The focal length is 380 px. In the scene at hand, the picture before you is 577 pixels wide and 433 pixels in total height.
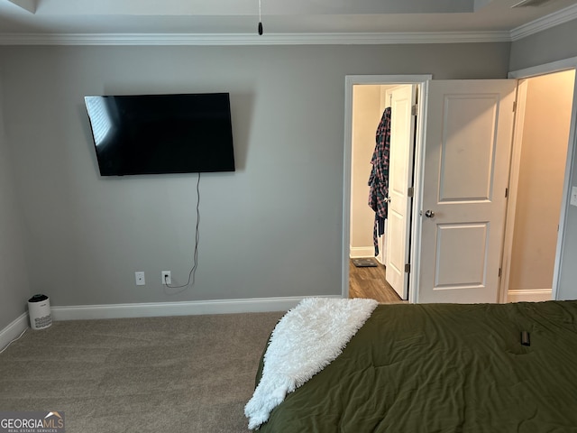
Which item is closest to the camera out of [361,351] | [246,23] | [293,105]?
[361,351]

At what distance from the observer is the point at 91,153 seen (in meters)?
3.25

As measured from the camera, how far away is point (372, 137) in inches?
197

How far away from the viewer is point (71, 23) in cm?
274

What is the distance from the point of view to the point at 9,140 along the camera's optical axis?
125 inches

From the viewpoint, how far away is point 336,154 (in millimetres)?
3385

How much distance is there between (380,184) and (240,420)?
282 cm

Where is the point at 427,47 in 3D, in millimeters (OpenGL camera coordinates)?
(1177, 1429, -3234)

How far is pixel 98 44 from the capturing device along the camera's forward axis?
121 inches

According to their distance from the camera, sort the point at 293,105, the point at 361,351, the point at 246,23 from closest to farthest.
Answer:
1. the point at 361,351
2. the point at 246,23
3. the point at 293,105

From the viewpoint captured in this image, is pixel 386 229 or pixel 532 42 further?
pixel 386 229

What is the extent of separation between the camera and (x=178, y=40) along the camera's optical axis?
308 centimetres

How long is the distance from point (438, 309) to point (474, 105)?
6.47 feet

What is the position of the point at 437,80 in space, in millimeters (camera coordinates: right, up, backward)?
(1230, 1118, -3154)

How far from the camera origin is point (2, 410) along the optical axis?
7.61ft

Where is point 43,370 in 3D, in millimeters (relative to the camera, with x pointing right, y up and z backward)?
(-1757, -1103, -2746)

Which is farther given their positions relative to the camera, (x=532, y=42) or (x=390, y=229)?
(x=390, y=229)

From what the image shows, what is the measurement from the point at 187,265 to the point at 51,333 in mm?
1246

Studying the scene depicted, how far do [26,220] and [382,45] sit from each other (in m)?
3.40

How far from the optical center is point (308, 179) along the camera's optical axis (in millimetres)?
3414

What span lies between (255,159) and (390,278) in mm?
2056

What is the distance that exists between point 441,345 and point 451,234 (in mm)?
1888
